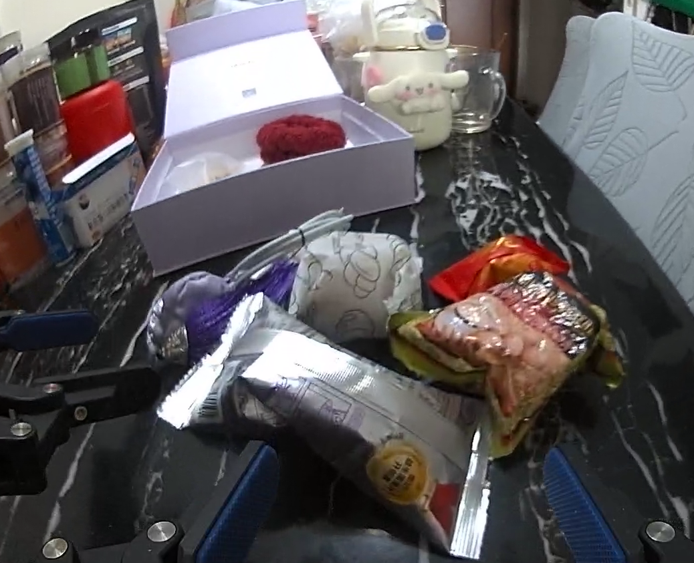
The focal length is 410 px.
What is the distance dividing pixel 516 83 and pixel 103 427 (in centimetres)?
425.2

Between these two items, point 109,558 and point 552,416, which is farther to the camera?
point 552,416

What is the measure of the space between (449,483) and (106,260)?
1.174 ft

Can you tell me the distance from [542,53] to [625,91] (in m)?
3.206

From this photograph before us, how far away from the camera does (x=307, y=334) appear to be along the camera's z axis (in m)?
0.145

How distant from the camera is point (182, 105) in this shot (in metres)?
0.475

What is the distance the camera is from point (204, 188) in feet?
0.916

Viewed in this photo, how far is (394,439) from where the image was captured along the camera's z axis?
0.121 metres

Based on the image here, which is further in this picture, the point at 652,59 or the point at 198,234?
the point at 652,59

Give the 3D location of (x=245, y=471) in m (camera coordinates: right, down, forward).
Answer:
(-0.028, 0.048, 0.096)

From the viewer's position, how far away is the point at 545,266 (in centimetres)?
19.6

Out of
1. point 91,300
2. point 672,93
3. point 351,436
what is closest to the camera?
point 351,436

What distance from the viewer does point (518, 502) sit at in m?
0.131

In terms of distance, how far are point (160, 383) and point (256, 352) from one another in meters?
0.046

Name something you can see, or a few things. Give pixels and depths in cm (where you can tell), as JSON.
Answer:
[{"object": "red-green snack packet", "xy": [513, 344], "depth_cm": 14.5}, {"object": "red canister", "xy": [95, 117], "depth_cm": 40.4}, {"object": "red fluffy scrunchie", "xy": [299, 134], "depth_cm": 38.0}, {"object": "glass mug", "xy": [477, 91]}, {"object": "open lilac box", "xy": [286, 211], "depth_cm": 30.7}, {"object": "water bottle", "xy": [413, 71]}]

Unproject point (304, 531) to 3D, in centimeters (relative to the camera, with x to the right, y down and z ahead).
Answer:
(-1.9, 9.4, 13.7)

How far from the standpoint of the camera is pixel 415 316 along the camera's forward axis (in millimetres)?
175

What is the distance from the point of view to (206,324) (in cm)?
16.7
